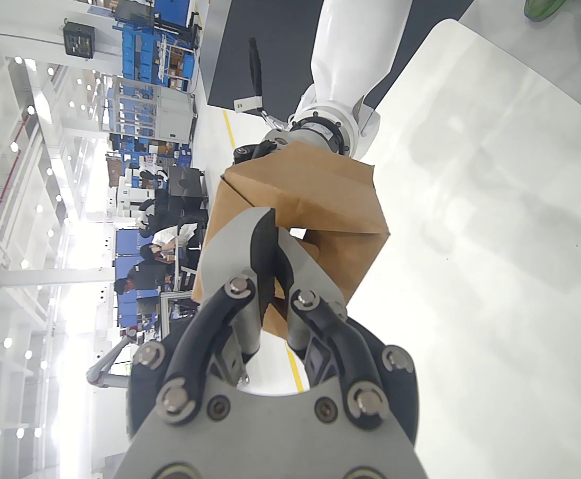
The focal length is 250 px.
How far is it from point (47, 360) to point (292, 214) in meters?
7.304

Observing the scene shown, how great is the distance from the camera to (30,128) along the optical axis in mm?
5051

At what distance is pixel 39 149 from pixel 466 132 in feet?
26.545

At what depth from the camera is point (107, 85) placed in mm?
5302

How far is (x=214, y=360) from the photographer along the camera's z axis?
74 millimetres

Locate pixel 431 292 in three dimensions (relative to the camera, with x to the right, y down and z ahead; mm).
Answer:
(250, 94, 462)

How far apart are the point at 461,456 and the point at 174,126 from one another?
6480mm

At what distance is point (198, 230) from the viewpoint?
133.56 inches

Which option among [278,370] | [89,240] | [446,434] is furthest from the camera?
[89,240]

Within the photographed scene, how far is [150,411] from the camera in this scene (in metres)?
0.061

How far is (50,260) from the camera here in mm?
5426

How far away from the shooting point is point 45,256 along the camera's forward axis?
5.392 m

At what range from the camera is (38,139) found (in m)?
5.204

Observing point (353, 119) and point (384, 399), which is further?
point (353, 119)

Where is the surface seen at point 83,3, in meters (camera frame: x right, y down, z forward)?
(-4.267, -4.899, 4.354)

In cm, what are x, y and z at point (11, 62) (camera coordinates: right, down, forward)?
(-595.1, -379.7, 434.7)

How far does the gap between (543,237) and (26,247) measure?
7.754 metres

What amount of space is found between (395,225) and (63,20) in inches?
301.54

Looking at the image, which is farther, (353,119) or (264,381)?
(264,381)

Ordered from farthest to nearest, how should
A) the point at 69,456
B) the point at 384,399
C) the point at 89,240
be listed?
the point at 89,240
the point at 69,456
the point at 384,399

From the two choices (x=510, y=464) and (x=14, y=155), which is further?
(x=14, y=155)

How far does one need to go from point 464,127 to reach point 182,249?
3.439 meters

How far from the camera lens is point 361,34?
22.7cm
